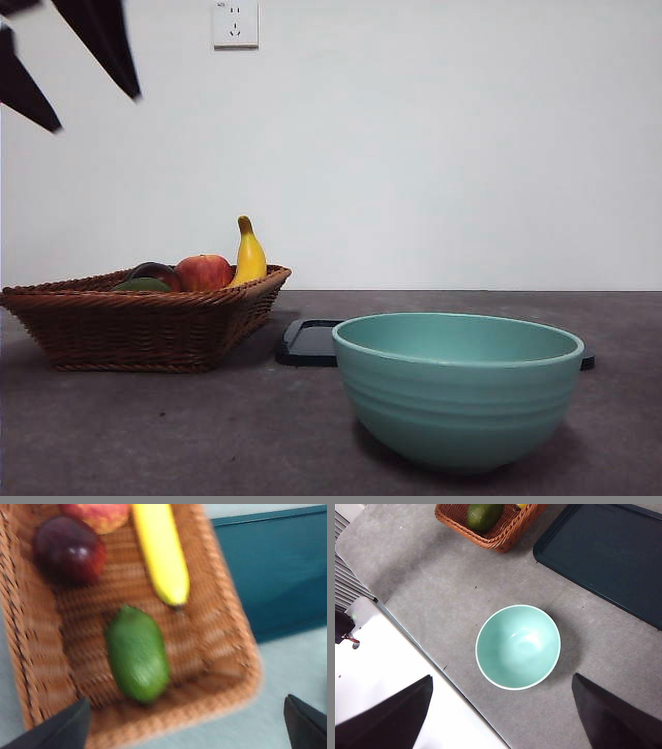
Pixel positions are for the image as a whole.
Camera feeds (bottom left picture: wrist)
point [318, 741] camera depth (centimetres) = 9.1
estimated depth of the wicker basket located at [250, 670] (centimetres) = 27.9
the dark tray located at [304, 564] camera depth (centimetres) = 39.6
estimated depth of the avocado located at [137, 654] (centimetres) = 26.6
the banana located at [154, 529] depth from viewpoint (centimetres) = 31.7
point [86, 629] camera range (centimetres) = 32.0
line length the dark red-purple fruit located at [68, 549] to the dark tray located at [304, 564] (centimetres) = 28.3
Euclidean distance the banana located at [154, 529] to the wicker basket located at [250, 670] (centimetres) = 16.4
